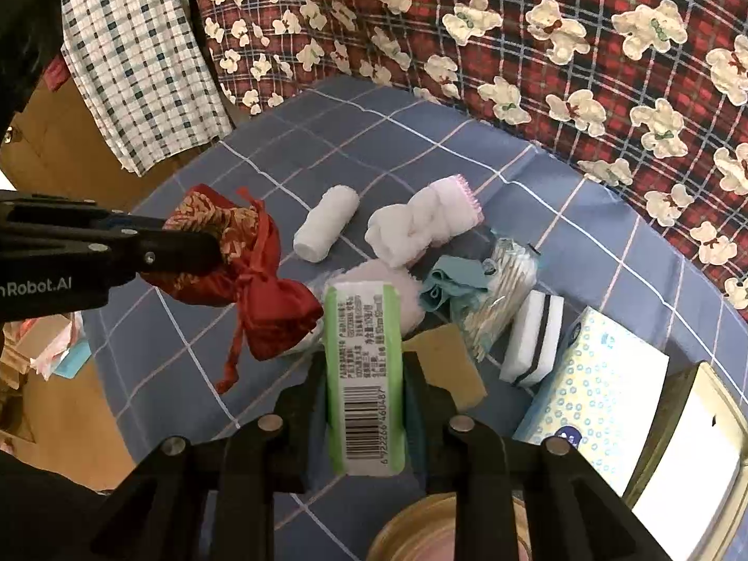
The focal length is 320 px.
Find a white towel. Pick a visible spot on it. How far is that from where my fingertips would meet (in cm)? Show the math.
Where the fingertips would meet: pixel (365, 366), depth ≈ 12.9 cm
White towel: pixel (444, 209), depth ≈ 26.1 cm
Forward = object depth - fingertip depth = 26.1 - 12.9 = 13.2 cm
Right of the fingertips ≈ 6.8 cm
Down from the fingertips ≈ -9.4 cm
Distance = √(forward² + right² + down²) = √(13.2² + 6.8² + (-9.4)²) = 17.6 cm
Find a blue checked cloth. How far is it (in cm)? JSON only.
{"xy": [383, 143], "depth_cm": 39.0}
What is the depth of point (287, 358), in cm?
25.8
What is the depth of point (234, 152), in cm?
42.2
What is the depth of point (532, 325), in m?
0.196
